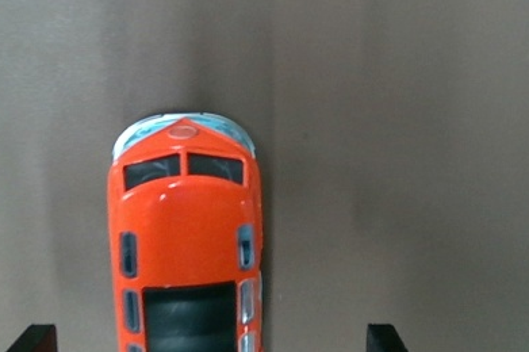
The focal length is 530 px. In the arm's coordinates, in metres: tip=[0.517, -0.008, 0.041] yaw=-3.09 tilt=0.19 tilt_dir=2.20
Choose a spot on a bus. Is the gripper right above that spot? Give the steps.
Bus: pixel (186, 274)
Spot straight below the gripper: (213, 334)
Error right in the image ~ -0.008 m
Error up in the image ~ 0.023 m
Image right, in the arm's axes = (cos(yaw), sin(yaw)) = (cos(-3.09), sin(-3.09)) = (-0.999, -0.052)
Image up, in the arm's axes = (-sin(yaw), cos(yaw)) = (0.052, -0.999)
Move = error right * image right + error up * image up = -0.008 * (-0.999, -0.052) + 0.023 * (0.052, -0.999) = (0.009, -0.023) m
Target = tip + move = (0.517, -0.008) + (0.009, -0.023) = (0.526, -0.031) m
Length of the move = sqrt(0.009**2 + (-0.023)**2) = 0.025 m
Lined up (within 0.02 m)? 0.025 >= 0.02, so no
